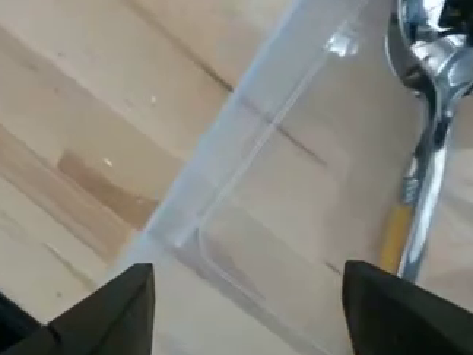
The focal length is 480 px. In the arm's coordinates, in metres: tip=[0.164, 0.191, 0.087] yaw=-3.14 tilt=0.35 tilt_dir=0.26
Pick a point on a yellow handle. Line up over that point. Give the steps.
Yellow handle: pixel (396, 237)
Spot straight below the gripper: (320, 158)
Gap right in the image ≈ 0.033 m
Gap up in the image ≈ -0.028 m
Image right, in the arm's axes = (cos(yaw), sin(yaw)) = (cos(-3.14), sin(-3.14)) = (-1.000, -0.002)
Image up, in the arm's axes = (-sin(yaw), cos(yaw)) = (0.002, -1.000)
Move = gap right * image right + gap up * image up = 0.033 * (-1.000, -0.002) + (-0.028) * (0.002, -1.000) = (-0.033, 0.028) m
Target = tip + move = (0.164, 0.191) + (-0.033, 0.028) = (0.131, 0.219) m
Length of the move = sqrt((-0.033)^2 + 0.028^2) = 0.043 m
Lined up before the move (within 0.02 m)? 0.043 >= 0.02, so no
